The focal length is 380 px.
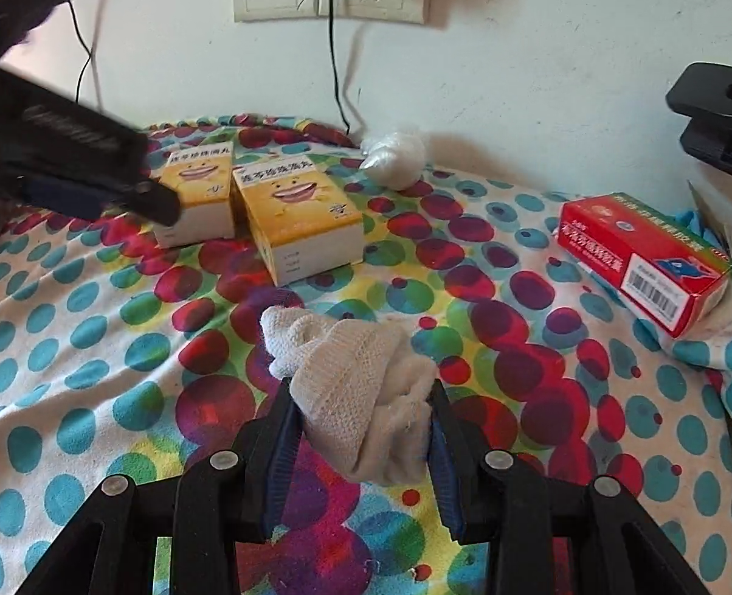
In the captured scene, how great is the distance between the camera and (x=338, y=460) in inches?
3.52

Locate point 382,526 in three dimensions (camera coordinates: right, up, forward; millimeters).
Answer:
(5, -63, 89)

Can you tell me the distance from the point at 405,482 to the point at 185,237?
0.15m

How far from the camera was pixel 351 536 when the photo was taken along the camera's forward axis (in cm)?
8.7

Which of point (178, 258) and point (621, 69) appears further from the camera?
point (621, 69)

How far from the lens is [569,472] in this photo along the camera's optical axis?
99mm

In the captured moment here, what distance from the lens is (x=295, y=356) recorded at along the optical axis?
105 mm

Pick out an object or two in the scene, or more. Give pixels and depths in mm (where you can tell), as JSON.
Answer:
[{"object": "black clamp stand", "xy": [728, 125]}, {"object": "bunched white knitted cloth", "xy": [355, 380], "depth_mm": 96}, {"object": "red medicine box", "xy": [645, 260], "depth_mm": 132}]

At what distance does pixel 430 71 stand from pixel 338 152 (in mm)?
133

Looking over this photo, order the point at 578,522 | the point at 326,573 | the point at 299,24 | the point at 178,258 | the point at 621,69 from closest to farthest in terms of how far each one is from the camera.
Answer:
1. the point at 578,522
2. the point at 326,573
3. the point at 178,258
4. the point at 621,69
5. the point at 299,24

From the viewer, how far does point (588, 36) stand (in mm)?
207

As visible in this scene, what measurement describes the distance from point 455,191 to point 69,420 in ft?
0.74

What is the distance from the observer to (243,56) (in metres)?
0.34

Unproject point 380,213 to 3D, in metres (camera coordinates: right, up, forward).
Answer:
(0.007, 0.044, 0.191)

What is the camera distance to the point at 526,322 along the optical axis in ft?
0.47

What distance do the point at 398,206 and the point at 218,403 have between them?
5.33 inches

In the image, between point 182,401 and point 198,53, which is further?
point 198,53

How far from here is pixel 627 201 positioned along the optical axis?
172 mm
